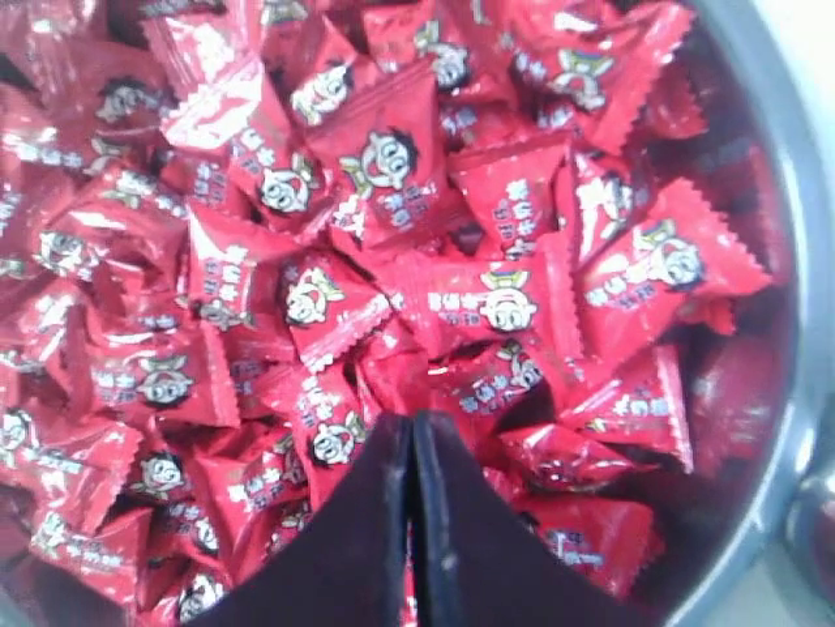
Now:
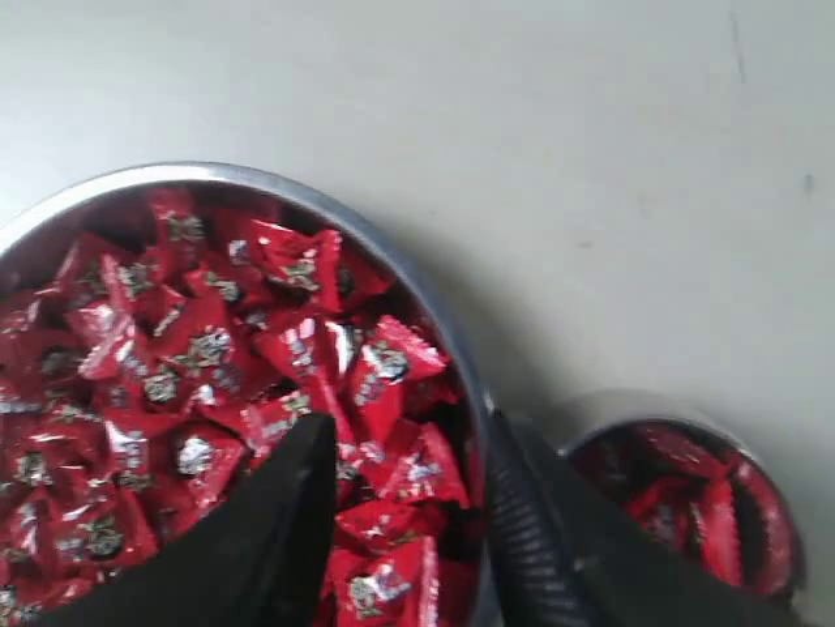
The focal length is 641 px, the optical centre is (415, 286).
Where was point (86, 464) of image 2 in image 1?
[149, 268]
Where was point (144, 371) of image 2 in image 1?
[268, 159]
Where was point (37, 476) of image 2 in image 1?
[67, 264]
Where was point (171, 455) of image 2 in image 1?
[279, 289]
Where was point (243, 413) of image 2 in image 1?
[400, 260]
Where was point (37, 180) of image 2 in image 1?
out of view
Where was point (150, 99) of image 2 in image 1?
out of view
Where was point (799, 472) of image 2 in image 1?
out of view
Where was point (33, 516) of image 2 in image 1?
[59, 322]
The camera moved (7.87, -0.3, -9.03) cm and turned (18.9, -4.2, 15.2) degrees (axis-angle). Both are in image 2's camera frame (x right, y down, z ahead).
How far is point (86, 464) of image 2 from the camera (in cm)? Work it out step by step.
Same point in image 1: (149, 268)
Lens distortion: small
Corrected for the turn = (149, 268) rotated by (-18.9, 4.2, -15.2) degrees = (221, 549)
Shift in x = 221 - 86 = 135 px
Pixels from centre = 221 - 415 = -194 px
Depth = (focal length * move right - pixels from centre * move ahead) / shift = (641 * 7.87 - (-194) * (-9.03)) / 135 = (5044.67 - 1751.82) / 135 = 3292.85 / 135 = 24.4 cm
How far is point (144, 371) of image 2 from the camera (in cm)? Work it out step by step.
Same point in image 1: (268, 159)
Lens distortion: small
Corrected for the turn = (268, 159) rotated by (-18.9, 4.2, -15.2) degrees = (317, 407)
Shift in x = 317 - 144 = 173 px
Pixels from centre = 317 - 415 = -98 px
Depth = (focal length * move right - pixels from centre * move ahead) / shift = (641 * 7.87 - (-98) * (-9.03)) / 173 = (5044.67 - 884.94) / 173 = 4159.73 / 173 = 24.0 cm
